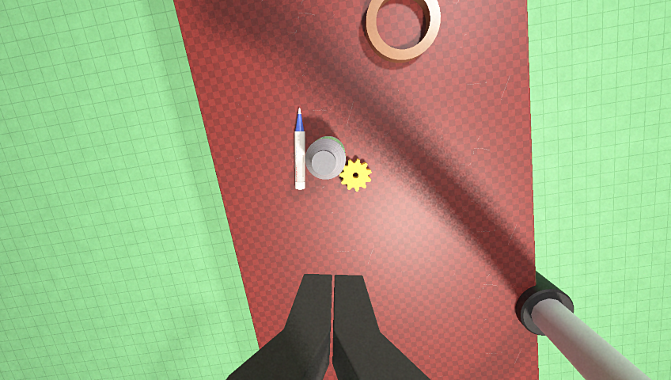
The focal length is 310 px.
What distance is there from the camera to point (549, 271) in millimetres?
1284

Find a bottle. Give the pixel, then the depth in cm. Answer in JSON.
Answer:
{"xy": [325, 157], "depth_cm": 38.5}

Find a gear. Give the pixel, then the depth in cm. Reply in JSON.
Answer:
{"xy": [358, 179], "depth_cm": 49.6}

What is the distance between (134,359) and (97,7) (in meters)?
1.457

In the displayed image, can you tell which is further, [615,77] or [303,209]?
[615,77]

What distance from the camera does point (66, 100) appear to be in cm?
118.2

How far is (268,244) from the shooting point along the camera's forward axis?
0.542 meters

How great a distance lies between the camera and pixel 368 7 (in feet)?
1.505

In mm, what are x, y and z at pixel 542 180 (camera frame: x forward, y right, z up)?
(1205, 798, 35)

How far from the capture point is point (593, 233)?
49.03 inches

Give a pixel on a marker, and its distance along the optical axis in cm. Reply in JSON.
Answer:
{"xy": [299, 153], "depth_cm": 49.1}

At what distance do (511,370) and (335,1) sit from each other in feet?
2.325

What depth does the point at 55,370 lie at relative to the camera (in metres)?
1.447

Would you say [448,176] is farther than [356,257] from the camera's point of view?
No

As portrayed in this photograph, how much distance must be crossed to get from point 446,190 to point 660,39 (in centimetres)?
122.8

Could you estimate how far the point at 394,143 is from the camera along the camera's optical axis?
0.500 metres

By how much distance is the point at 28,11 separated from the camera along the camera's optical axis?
3.669ft

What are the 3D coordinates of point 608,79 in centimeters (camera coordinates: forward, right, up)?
(112.2, 98.1, 39.6)

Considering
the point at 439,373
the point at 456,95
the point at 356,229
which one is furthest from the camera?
the point at 439,373

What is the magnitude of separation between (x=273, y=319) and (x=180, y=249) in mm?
901
